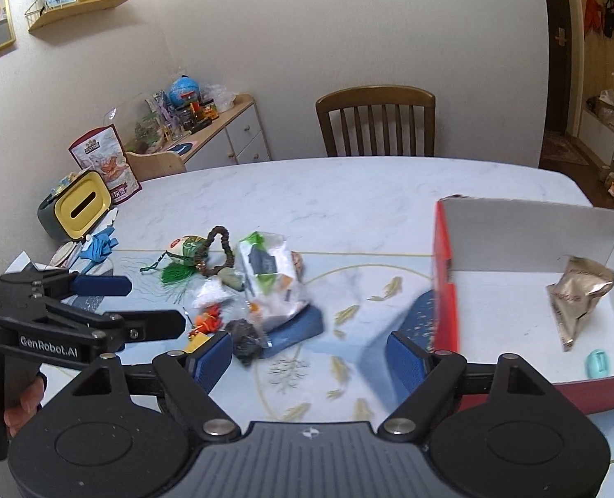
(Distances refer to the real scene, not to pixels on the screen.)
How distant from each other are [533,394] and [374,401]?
0.23 metres

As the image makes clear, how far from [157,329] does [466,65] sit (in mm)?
1287

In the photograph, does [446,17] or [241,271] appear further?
[446,17]

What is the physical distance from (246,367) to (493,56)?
4.266 ft

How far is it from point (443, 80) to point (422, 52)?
0.14 metres

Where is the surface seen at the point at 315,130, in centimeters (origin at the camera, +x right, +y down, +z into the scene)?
(3.6, -52.0, 128.1)

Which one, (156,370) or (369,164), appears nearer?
(156,370)

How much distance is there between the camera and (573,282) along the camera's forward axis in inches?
9.89

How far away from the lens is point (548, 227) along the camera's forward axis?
0.924 ft

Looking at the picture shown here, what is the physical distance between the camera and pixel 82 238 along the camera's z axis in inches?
25.42

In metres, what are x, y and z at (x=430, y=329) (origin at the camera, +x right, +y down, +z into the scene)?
(0.137, 0.088, 0.313)

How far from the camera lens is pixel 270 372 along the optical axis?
12.46 inches

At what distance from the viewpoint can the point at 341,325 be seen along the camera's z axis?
345mm

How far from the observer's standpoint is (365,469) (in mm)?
43

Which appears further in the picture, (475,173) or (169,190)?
(169,190)

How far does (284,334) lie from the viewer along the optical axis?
34.9 cm

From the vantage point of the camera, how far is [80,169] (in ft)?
2.49
